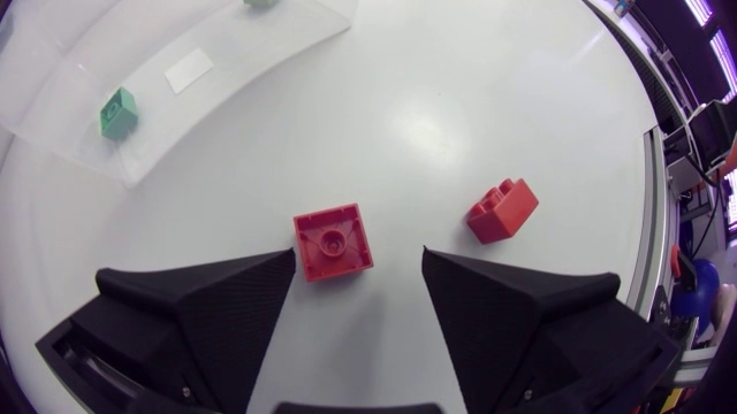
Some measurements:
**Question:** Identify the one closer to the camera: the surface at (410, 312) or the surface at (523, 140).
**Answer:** surface at (410, 312)

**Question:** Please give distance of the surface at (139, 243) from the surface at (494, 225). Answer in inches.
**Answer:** 8.7

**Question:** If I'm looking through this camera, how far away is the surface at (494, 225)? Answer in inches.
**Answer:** 5.0

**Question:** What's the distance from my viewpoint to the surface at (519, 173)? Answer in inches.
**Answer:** 6.5

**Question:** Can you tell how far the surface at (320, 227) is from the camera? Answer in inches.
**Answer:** 4.9

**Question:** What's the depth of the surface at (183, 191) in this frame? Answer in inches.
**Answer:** 5.6

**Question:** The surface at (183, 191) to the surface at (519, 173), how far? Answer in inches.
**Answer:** 9.2

